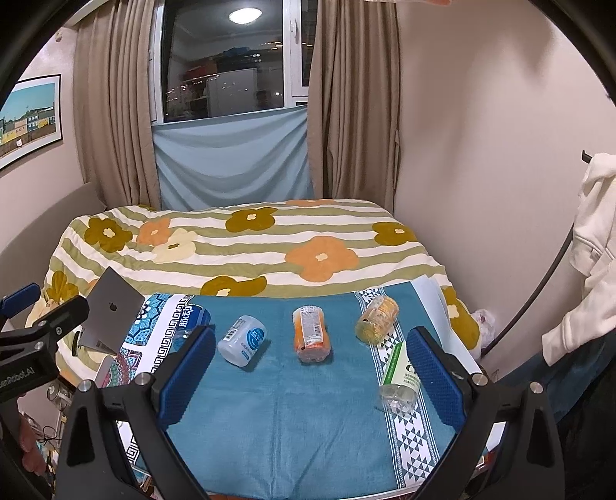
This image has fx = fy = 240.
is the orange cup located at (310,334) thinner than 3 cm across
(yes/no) No.
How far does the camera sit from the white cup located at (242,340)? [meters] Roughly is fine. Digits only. 0.35
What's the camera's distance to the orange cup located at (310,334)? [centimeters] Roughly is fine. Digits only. 36
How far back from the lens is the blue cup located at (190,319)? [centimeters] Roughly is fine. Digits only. 37
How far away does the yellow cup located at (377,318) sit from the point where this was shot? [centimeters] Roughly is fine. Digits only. 38
